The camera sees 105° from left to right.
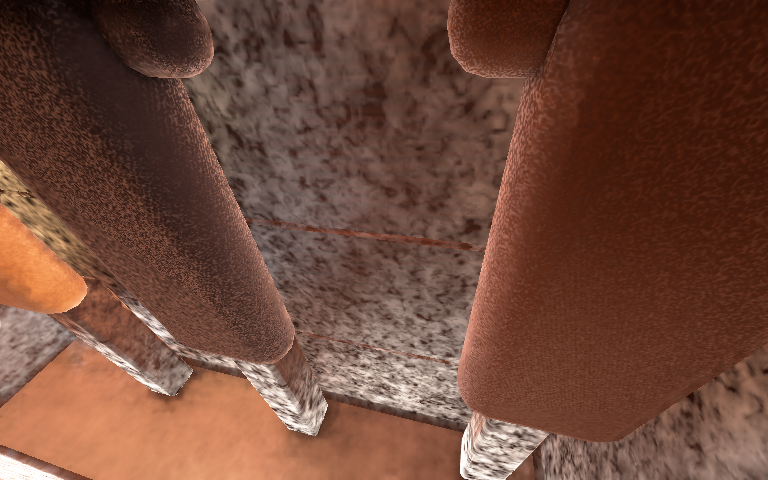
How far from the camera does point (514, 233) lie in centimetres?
35.5

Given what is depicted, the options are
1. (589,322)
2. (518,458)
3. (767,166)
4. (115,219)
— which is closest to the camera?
(767,166)

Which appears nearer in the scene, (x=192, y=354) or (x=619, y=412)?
(x=619, y=412)

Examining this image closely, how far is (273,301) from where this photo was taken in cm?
70.6

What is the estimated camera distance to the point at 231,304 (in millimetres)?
617

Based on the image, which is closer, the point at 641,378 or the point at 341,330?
the point at 641,378

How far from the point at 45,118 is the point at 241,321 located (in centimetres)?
44.9

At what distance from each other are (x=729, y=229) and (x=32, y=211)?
1.72m

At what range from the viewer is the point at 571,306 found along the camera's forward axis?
1.228 feet

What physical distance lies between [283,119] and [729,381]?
0.91 m

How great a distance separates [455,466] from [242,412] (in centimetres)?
103.6

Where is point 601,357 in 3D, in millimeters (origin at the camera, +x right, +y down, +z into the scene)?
(310, 168, 426)

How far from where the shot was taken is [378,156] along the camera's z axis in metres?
0.58

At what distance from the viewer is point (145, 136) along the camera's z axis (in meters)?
0.39

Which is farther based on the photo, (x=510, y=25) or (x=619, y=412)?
(x=619, y=412)

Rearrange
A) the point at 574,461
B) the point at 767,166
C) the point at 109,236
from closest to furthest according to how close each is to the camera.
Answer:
1. the point at 767,166
2. the point at 109,236
3. the point at 574,461

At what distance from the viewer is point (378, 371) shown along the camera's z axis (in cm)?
122.2

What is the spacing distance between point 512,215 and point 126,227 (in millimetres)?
600

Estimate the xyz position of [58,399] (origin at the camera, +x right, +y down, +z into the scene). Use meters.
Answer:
(-1.728, 0.847, 1.585)

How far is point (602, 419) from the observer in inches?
21.32

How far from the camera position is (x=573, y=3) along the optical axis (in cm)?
22.1

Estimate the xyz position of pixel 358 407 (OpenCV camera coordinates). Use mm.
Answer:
(-126, 826, 1472)

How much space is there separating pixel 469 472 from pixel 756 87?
1387 mm
